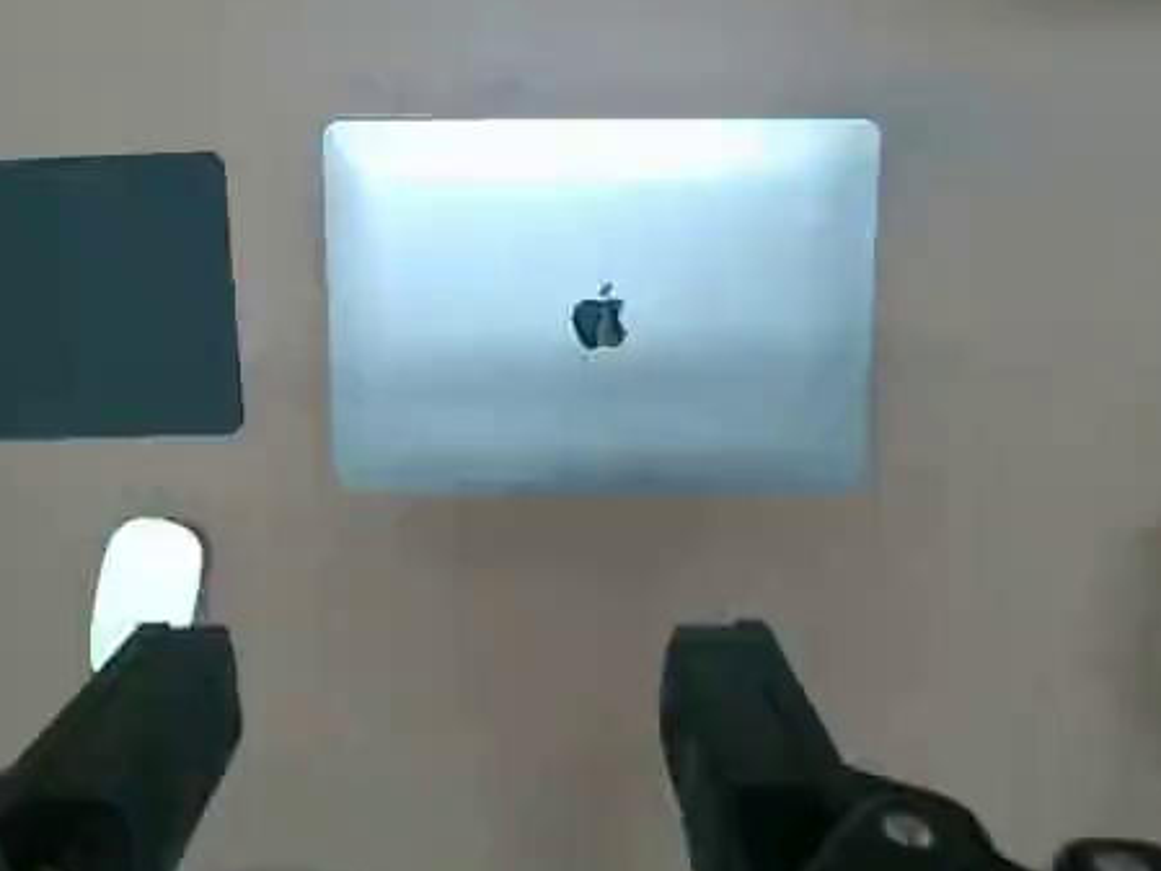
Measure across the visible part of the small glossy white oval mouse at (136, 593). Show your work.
Real size: about 6.2 cm
Endpoints: (97, 589), (200, 601)
Apparent size = sqrt((200 - 97)^2 + (601 - 589)^2) = 104 px
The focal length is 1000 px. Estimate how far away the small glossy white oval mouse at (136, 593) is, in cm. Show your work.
Distance from the camera = focal length * real size / apparent size = 1000 * 6.2 / 104 = 59.6 cm
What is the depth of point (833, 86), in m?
0.55
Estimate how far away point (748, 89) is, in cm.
55.0
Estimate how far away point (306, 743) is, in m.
0.61
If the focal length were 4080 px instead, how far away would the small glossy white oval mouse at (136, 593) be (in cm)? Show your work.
Distance from the camera = focal length * real size / apparent size = 4080 * 6.2 / 104 = 243.2 cm
